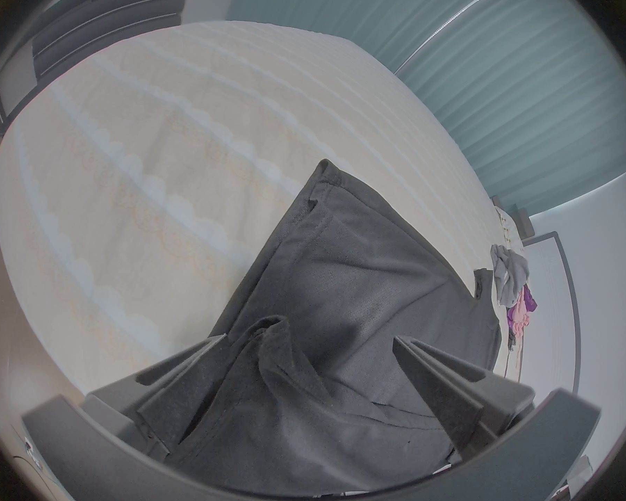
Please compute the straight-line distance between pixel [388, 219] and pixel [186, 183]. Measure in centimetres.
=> 19.1 centimetres.
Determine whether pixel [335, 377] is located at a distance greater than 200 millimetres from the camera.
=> No.
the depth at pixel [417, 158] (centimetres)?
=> 32.3 centimetres.
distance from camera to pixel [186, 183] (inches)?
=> 4.4 inches.
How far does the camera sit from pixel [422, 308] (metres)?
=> 0.190 metres.
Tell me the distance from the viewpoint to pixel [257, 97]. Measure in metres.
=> 0.167 metres.
